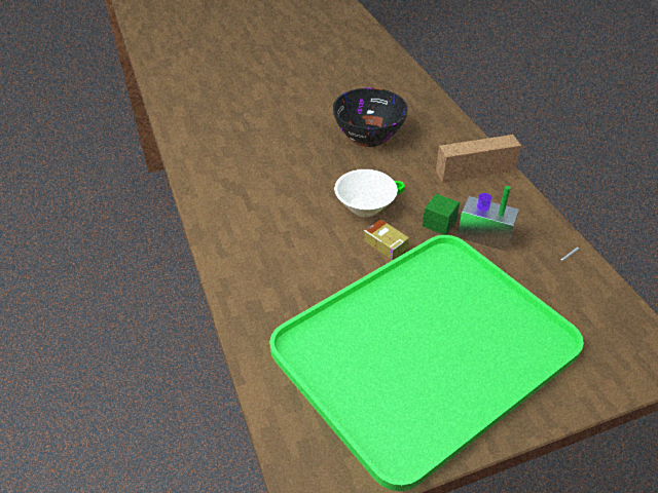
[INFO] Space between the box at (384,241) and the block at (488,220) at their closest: 76 mm
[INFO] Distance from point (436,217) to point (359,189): 133 mm
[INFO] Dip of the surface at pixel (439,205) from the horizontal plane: 1 deg
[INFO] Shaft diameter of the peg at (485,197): 18 mm
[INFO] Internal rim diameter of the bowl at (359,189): 84 mm
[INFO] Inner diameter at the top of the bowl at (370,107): 118 mm
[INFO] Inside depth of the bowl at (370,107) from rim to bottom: 54 mm
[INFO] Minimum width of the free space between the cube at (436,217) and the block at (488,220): 10 mm
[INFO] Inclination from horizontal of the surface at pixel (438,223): 90 deg
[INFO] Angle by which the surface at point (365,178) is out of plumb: 32 deg
